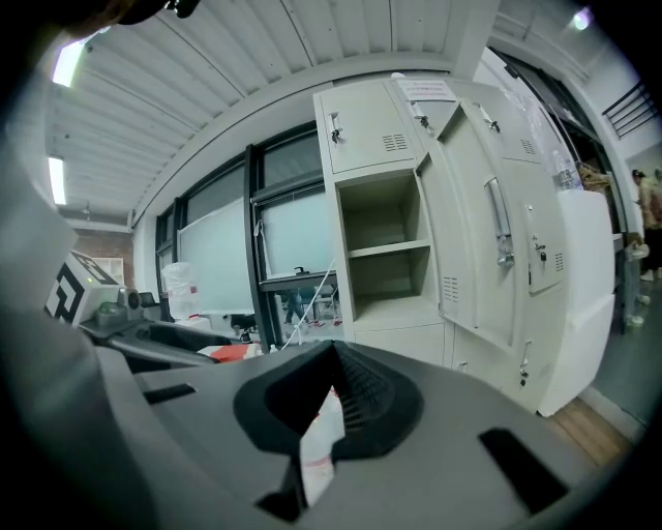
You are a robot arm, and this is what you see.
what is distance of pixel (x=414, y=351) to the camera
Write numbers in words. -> Thirty-nine centimetres.
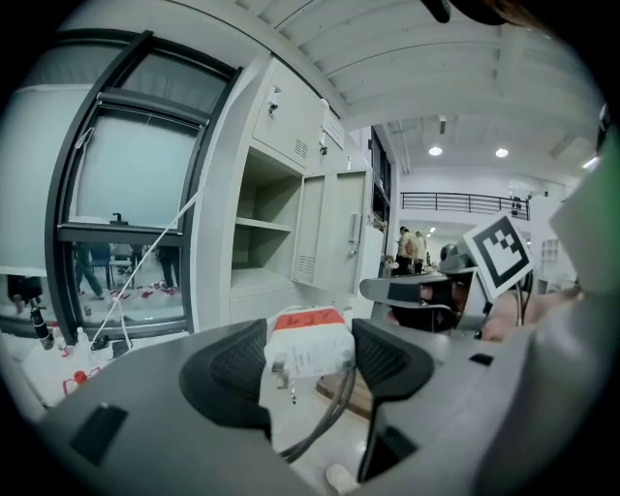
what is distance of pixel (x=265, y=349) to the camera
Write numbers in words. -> Eight centimetres.
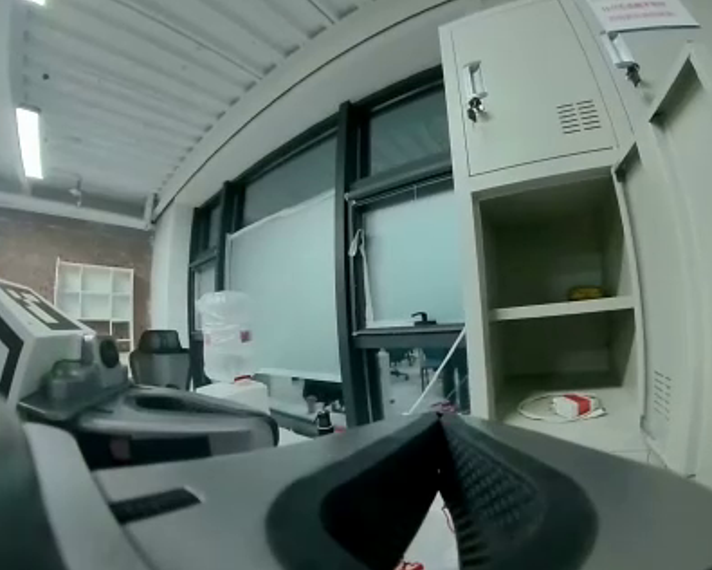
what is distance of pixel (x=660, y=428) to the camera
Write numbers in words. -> Nineteen centimetres.
